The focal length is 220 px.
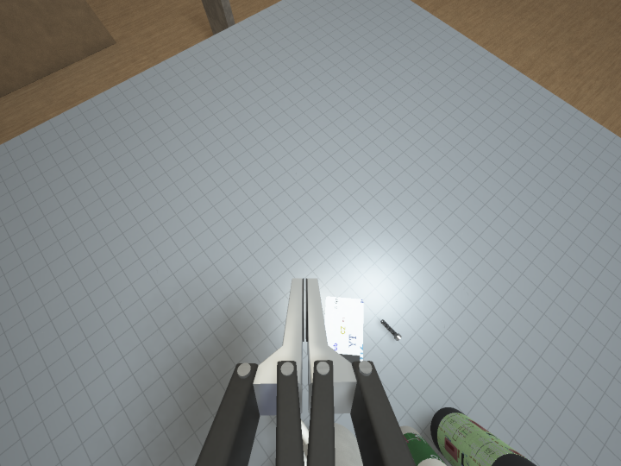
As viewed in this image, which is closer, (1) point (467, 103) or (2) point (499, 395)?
(2) point (499, 395)

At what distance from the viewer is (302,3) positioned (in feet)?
1.685

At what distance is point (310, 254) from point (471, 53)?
0.558m

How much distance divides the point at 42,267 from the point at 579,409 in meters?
0.757

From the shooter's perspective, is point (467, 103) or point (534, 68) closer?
point (467, 103)

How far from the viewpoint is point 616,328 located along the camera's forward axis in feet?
1.018

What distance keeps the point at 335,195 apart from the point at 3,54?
242.6 cm

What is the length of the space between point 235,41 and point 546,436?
0.825 m

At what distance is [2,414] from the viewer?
0.881 feet

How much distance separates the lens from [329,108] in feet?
1.382

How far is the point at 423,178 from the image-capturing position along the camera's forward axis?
378 mm

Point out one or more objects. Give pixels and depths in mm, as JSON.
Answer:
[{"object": "card", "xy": [345, 326], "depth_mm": 304}, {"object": "bolt", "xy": [392, 330], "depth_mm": 298}]

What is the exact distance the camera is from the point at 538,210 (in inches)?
14.32

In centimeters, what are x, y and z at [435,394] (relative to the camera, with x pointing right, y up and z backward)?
(16.0, -20.8, -28.2)

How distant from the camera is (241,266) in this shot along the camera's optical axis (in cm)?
32.8

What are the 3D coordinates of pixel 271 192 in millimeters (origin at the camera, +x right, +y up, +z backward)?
(-65, 68, -366)

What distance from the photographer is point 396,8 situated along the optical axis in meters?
0.515
